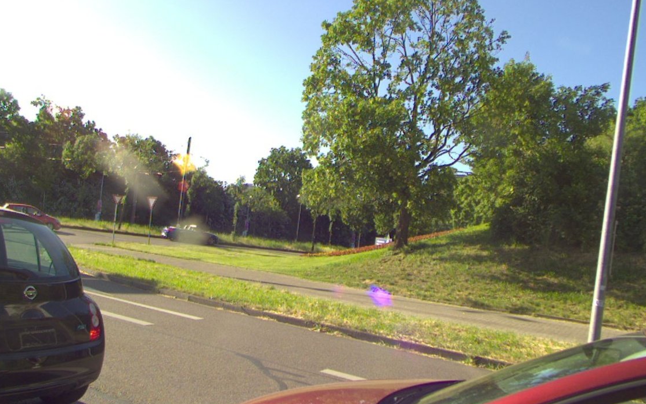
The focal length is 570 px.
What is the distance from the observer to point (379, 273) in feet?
72.8

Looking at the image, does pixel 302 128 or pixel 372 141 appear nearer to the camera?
pixel 372 141

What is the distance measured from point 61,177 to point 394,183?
60858mm

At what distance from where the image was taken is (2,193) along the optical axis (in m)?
65.6

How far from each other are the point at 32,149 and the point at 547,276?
6724 cm

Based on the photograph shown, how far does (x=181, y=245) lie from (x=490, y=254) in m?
23.5

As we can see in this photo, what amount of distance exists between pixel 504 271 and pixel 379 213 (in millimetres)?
22348

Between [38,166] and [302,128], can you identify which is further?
[38,166]

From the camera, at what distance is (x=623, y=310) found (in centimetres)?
1624

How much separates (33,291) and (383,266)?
19.9m

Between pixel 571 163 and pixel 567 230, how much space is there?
224cm

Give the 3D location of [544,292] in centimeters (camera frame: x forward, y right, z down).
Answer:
(1784, 655, 263)

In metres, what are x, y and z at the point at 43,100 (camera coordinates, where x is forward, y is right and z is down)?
(72.47, -36.69, -12.92)

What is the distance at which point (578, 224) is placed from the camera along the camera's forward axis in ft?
68.5

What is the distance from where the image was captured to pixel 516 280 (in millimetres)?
19149

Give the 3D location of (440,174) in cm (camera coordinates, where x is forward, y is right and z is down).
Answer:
(2131, 415, -92)

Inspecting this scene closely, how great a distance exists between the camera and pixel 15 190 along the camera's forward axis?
6708 cm

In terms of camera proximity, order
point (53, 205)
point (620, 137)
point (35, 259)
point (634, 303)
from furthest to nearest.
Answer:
point (53, 205), point (634, 303), point (620, 137), point (35, 259)

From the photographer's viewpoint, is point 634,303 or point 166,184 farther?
point 166,184

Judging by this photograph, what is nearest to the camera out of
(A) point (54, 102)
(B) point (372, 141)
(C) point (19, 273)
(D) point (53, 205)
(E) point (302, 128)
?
(C) point (19, 273)

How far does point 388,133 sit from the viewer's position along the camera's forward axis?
20.8 m

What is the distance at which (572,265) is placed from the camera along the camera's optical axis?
19526 mm

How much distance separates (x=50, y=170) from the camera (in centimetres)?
7200
